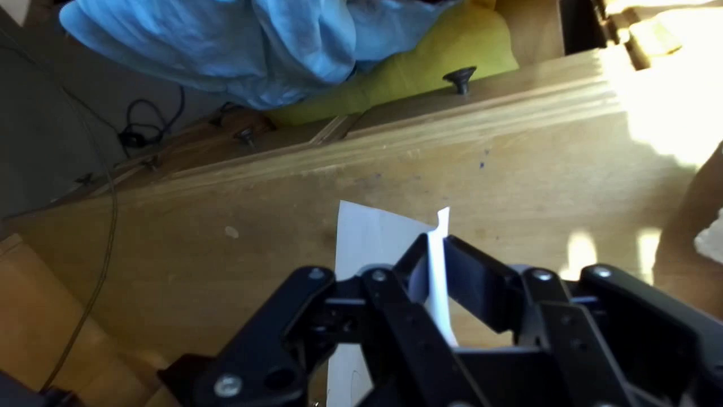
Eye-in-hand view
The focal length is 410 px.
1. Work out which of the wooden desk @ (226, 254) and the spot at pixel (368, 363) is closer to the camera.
spot at pixel (368, 363)
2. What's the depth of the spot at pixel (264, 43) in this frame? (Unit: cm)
31.7
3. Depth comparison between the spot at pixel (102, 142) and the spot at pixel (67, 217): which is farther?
spot at pixel (102, 142)
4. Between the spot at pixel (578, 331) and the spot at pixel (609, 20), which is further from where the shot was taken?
spot at pixel (609, 20)
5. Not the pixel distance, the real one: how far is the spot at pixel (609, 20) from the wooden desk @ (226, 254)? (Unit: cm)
50.7
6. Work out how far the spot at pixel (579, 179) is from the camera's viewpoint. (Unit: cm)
29.5
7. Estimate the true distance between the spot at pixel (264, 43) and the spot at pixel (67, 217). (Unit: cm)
47.3
